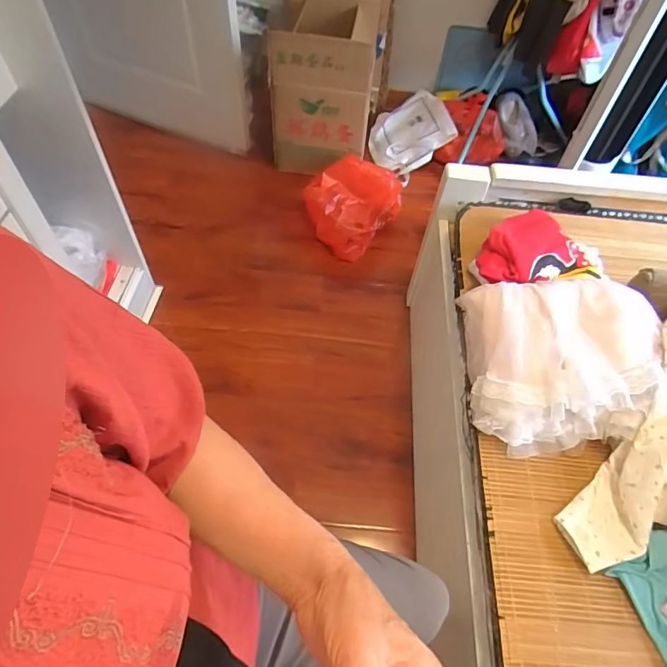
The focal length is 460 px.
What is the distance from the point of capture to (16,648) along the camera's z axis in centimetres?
20.1

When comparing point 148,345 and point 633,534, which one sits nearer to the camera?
point 148,345

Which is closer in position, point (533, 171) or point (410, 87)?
point (533, 171)

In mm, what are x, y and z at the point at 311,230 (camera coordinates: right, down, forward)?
(-72, -343, 1511)

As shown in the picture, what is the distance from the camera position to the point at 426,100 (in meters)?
1.68

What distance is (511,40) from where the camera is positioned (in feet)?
4.81

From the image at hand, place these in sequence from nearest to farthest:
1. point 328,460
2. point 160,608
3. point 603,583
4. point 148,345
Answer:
point 160,608
point 148,345
point 603,583
point 328,460

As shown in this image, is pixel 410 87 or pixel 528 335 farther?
pixel 410 87

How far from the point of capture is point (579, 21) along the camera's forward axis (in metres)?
1.33

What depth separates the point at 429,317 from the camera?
1373mm

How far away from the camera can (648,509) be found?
62.1 cm

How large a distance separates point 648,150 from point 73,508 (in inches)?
74.26

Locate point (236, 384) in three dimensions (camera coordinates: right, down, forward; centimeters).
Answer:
(-25.9, 13.5, 122.5)

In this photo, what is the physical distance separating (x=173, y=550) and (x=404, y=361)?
40.08 inches

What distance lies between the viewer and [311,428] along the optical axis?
1161 millimetres

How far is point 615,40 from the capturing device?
140.7cm

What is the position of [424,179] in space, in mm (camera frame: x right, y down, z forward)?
(342, -581, 1708)

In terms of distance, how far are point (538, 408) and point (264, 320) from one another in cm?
83.2

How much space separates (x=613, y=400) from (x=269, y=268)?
3.440 feet

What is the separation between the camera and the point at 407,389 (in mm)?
1189

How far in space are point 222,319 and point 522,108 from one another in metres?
1.41

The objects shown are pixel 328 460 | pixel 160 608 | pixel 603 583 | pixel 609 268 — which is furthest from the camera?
pixel 328 460

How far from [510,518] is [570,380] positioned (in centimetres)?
21.7
